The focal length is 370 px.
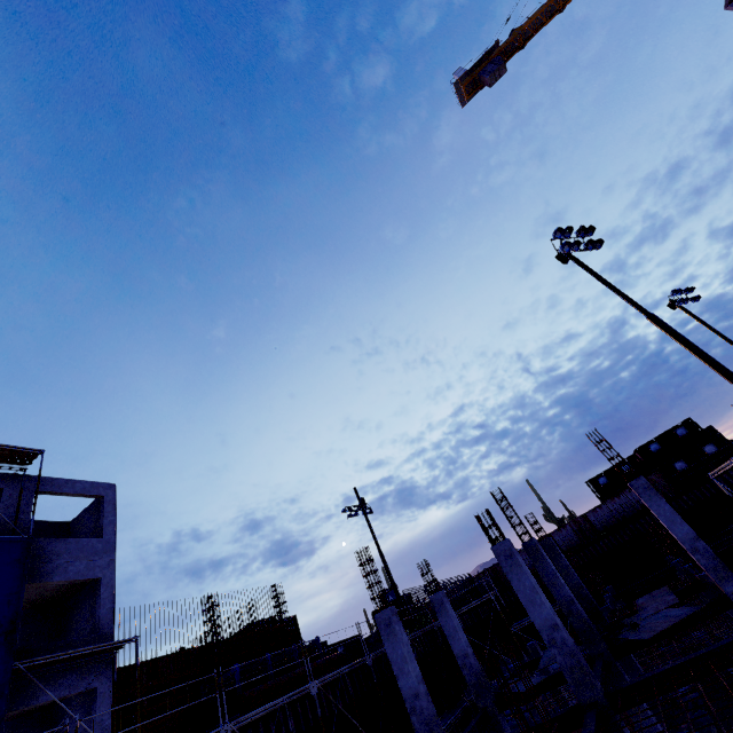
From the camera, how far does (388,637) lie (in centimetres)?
1271

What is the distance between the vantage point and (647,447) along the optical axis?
3841 centimetres

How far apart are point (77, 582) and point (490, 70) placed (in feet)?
198

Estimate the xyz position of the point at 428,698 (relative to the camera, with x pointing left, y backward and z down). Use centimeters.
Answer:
(-202, -1188, 1074)

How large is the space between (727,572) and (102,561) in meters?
24.9

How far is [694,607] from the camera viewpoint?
12688 millimetres

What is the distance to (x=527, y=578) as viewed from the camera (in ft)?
36.8

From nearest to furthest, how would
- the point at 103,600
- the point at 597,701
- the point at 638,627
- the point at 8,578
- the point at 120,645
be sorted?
the point at 597,701 < the point at 8,578 < the point at 638,627 < the point at 120,645 < the point at 103,600

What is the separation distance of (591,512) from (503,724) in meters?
28.6

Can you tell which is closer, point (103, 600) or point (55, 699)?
point (55, 699)

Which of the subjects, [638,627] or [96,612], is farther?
[96,612]

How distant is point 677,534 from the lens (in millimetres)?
13430

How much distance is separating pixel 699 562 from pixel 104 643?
2305 cm

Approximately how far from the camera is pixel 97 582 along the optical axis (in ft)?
54.1

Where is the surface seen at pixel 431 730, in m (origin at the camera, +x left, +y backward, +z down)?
(-1.97, -11.14, 11.05)

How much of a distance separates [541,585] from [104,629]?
35.4 meters

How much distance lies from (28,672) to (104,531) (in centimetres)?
652

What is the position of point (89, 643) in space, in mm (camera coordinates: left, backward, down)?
(11132, -14750, 11132)

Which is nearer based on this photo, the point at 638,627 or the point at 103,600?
the point at 638,627

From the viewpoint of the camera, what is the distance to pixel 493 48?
147ft

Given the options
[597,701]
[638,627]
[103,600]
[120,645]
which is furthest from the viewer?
[103,600]

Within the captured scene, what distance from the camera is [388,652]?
12547 millimetres

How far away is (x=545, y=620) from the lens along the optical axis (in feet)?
34.9
